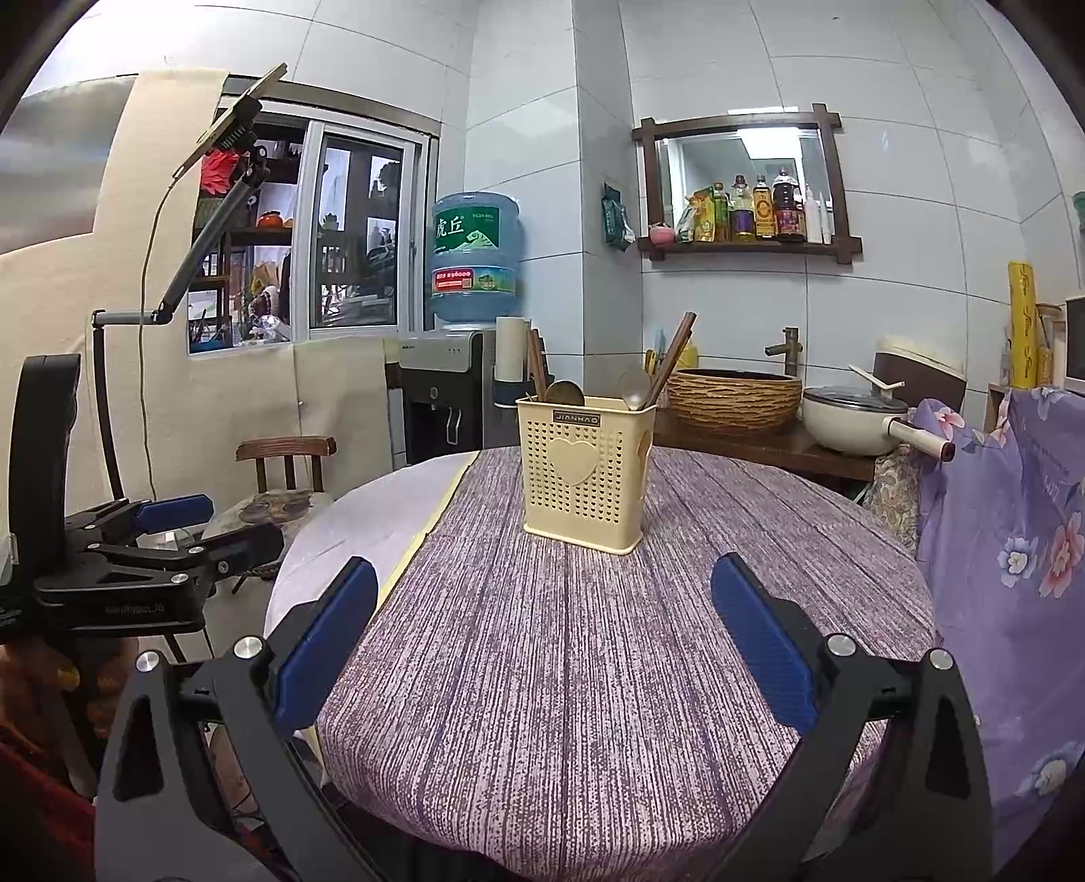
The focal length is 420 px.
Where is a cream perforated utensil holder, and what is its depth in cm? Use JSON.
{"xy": [582, 467], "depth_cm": 42.8}
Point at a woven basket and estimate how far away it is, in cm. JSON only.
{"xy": [733, 401], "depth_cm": 90.3}
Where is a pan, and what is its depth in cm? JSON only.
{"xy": [862, 418], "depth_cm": 68.4}
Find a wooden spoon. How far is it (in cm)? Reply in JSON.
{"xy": [564, 392], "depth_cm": 47.7}
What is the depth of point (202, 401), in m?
0.754
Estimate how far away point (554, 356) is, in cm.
122.0
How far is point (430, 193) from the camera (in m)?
1.214
